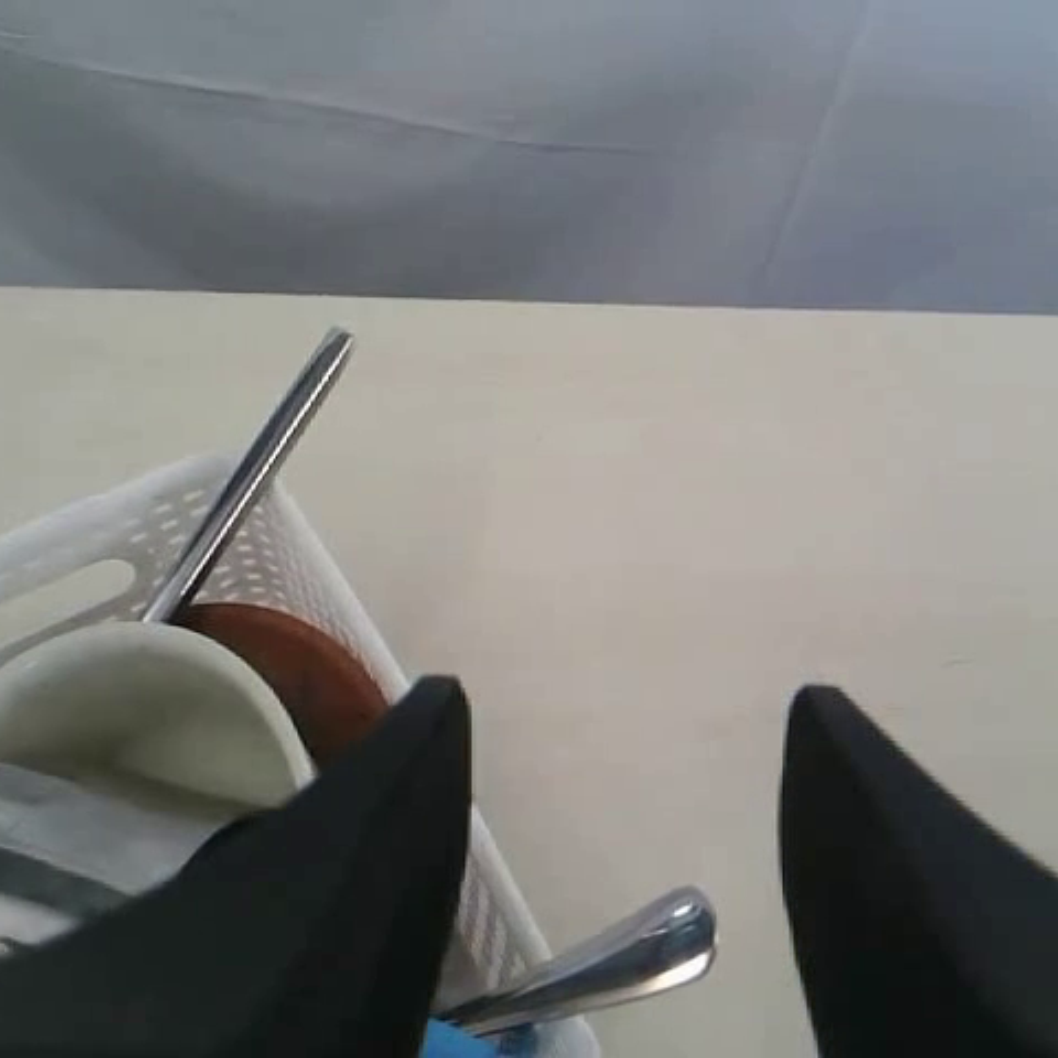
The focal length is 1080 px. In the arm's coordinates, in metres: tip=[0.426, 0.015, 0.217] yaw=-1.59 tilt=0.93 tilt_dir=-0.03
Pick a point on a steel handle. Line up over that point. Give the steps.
Steel handle: at (605, 959)
Going straight down, the gripper lands at: (580, 974)
Gap right in the picture ≈ 0.005 m
Gap up in the picture ≈ 0.003 m
Picture right, in the arm's axes = (cos(yaw), sin(yaw)) = (cos(-1.59), sin(-1.59)) = (-0.019, -1.000)
Picture up, in the arm's axes = (-sin(yaw), cos(yaw)) = (1.000, -0.019)
Move = gap right × picture right + gap up × picture up = 0.005 × (-0.019, -1.000) + 0.003 × (1.000, -0.019) = (0.003, -0.005) m
Goal = tip + move = (0.426, 0.015) + (0.003, -0.005) = (0.429, 0.010) m
Distance to move = √(0.003² + (-0.005)²) = 0.006 m
Already lined up (within 0.02 m)? 0.006 < 0.02, so yes
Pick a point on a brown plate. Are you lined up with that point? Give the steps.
Brown plate: at (296, 660)
Going straight down, the gripper lands at: (580, 974)
Gap right in the picture ≈ -0.082 m
Gap up in the picture ≈ 0.089 m
Picture right, in the arm's axes = (cos(yaw), sin(yaw)) = (cos(-1.59), sin(-1.59)) = (-0.019, -1.000)
Picture up, in the arm's axes = (-sin(yaw), cos(yaw)) = (1.000, -0.019)
Move = gap right × picture right + gap up × picture up = -0.082 × (-0.019, -1.000) + 0.089 × (1.000, -0.019) = (0.091, 0.080) m
Goal = tip + move = (0.426, 0.015) + (0.091, 0.080) = (0.517, 0.095) m
Distance to move = √(0.091² + 0.080²) = 0.121 m
Lined up (within 0.02 m)? 0.121 ≥ 0.02, so no
